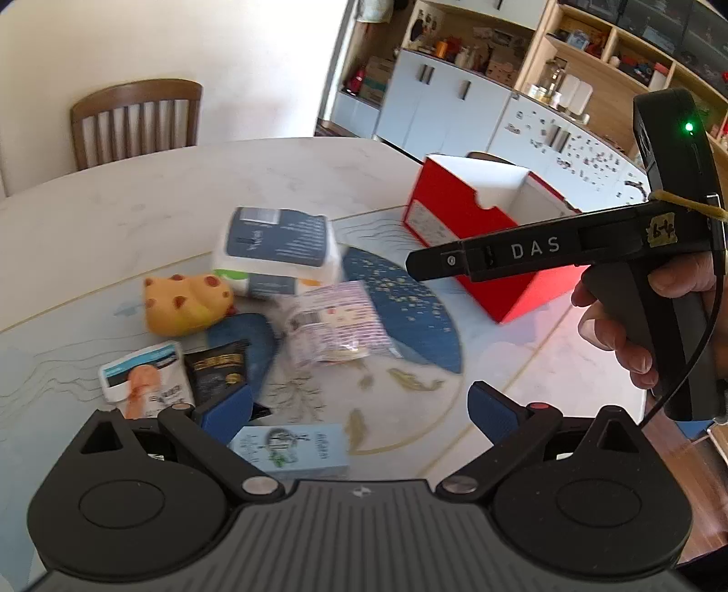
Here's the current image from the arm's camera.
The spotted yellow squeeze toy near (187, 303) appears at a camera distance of 9 in.
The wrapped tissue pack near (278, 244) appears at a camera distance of 11 in.
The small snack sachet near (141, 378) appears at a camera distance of 8 in.
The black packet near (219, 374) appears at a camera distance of 8 in.
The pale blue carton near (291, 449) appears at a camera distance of 7 in.
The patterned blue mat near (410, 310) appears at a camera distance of 14 in.
